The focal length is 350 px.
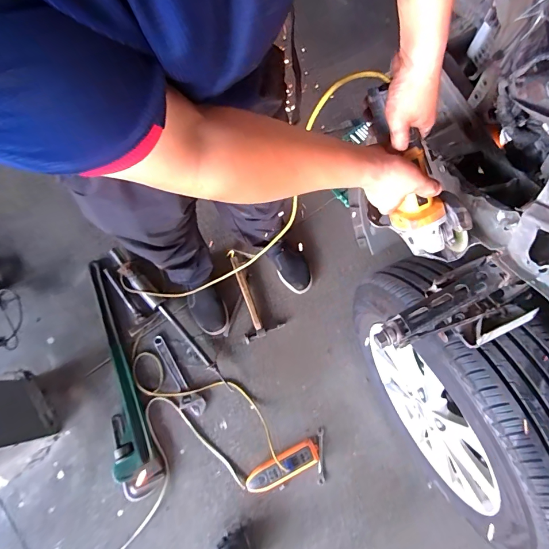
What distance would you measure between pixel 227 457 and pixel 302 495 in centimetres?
25.9

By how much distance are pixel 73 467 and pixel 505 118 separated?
1.40 m

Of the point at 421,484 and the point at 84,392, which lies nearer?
the point at 421,484

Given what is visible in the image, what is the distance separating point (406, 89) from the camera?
0.41 metres

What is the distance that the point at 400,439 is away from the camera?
1.13m

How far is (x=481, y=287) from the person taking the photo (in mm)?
503

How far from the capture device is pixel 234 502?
1.12 metres

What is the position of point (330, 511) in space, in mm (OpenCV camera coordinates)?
(179, 712, 1089)

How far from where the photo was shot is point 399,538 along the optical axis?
1.06 m

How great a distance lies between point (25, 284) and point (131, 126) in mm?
1239

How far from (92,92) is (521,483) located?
0.74 m

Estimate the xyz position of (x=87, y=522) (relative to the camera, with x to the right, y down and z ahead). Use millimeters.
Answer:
(-520, 702, 1110)

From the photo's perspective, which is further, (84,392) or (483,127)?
(84,392)

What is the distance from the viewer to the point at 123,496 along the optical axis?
114.0cm

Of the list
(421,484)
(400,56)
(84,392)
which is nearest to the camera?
(400,56)

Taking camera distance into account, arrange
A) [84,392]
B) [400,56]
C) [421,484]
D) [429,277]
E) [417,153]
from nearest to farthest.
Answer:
[400,56]
[417,153]
[429,277]
[421,484]
[84,392]

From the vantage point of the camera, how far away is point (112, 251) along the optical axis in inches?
51.22

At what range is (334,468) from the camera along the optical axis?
1128 millimetres

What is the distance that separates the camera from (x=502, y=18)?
2.232 ft

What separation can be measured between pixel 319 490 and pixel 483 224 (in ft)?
3.16

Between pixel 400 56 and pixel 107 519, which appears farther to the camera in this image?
pixel 107 519

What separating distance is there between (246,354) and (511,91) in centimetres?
102.1

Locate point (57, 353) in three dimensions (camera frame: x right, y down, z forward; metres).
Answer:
(-0.687, 0.247, 1.236)
